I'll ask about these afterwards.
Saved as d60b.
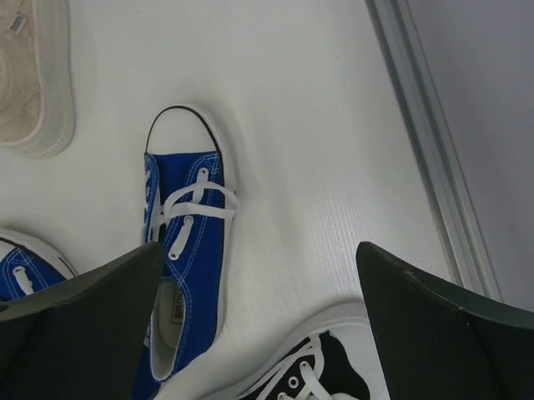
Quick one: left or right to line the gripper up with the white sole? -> left
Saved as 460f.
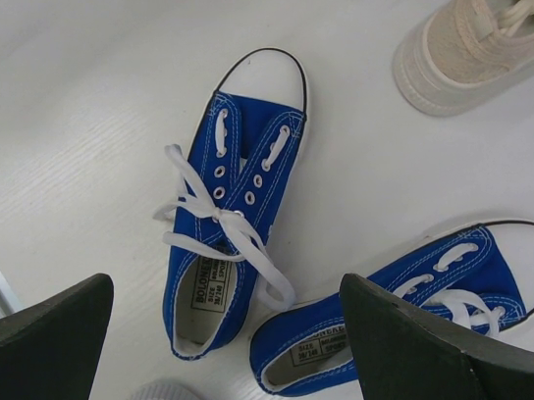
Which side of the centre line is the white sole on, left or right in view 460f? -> right
